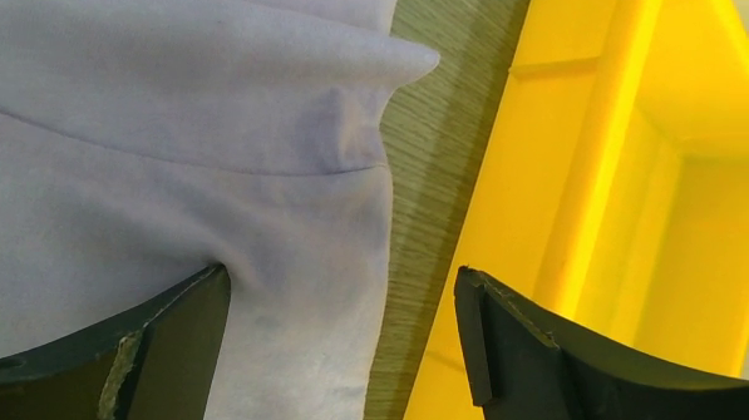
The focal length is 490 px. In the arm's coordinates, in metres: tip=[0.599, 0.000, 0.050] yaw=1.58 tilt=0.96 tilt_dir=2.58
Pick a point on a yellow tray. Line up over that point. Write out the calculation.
Yellow tray: pixel (575, 173)
Spot straight below the gripper: (309, 270)
Error right in the image ≈ 0.078 m
Error up in the image ≈ 0.032 m
Image right, in the arm's axes = (cos(yaw), sin(yaw)) = (cos(1.58), sin(1.58)) = (-0.009, 1.000)
Image up, in the arm's axes = (-sin(yaw), cos(yaw)) = (-1.000, -0.009)
Move = error right * image right + error up * image up = 0.078 * (-0.009, 1.000) + 0.032 * (-1.000, -0.009) = (-0.033, 0.078) m
Goal = tip + move = (0.599, 0.000) + (-0.033, 0.078) = (0.566, 0.078) m
Length of the move = sqrt((-0.033)^2 + 0.078^2) = 0.085 m
Lined up already (within 0.02 m)? 0.085 >= 0.02, so no
